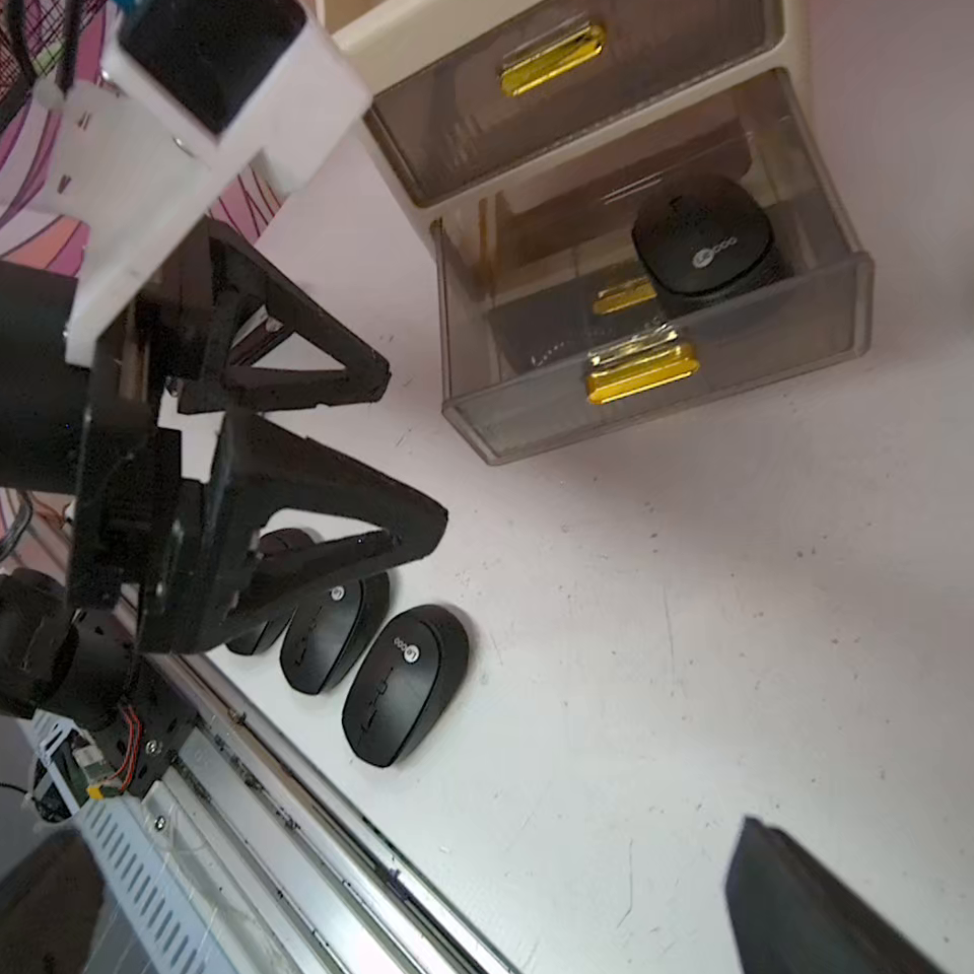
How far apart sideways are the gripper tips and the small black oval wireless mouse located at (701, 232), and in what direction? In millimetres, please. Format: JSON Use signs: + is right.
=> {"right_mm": 142}
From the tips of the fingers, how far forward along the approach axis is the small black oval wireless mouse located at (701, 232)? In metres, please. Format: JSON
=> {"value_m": 0.308}
